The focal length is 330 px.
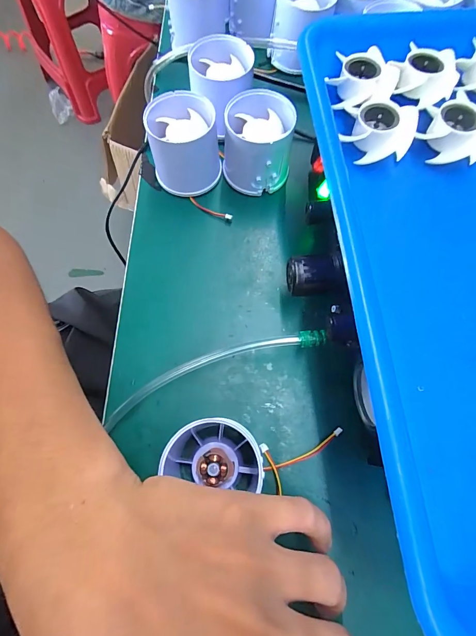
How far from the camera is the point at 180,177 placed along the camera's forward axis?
1.008 ft

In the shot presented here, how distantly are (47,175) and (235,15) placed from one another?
1.603 meters

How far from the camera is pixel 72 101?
4.255 feet

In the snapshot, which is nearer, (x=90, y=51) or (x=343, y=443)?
(x=343, y=443)

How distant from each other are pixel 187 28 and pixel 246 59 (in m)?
0.126

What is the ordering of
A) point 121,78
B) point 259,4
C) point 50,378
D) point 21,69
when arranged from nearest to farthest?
point 50,378 < point 259,4 < point 121,78 < point 21,69

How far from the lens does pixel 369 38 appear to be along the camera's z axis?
0.225 m

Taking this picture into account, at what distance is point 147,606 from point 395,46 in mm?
340

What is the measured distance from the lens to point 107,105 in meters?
1.231

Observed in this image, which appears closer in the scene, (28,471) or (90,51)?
(28,471)

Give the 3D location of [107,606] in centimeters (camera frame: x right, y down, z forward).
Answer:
(-4.5, 9.9, 11.5)

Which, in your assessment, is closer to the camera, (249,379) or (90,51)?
(249,379)

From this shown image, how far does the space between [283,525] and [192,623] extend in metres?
0.051

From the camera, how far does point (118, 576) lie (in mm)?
119

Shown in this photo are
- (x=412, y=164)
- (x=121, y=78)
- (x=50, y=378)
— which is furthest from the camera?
(x=121, y=78)

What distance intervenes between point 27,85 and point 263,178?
1646 millimetres

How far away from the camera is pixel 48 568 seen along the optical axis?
120mm

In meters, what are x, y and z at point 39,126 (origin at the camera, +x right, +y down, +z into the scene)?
(-0.866, -0.832, 1.456)

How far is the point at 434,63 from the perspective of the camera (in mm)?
211

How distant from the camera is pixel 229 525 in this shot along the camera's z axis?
0.449 feet

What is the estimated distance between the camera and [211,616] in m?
0.114

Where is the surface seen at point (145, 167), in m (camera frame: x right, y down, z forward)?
(-0.081, -0.131, 0.291)

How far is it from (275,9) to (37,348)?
13.43 inches
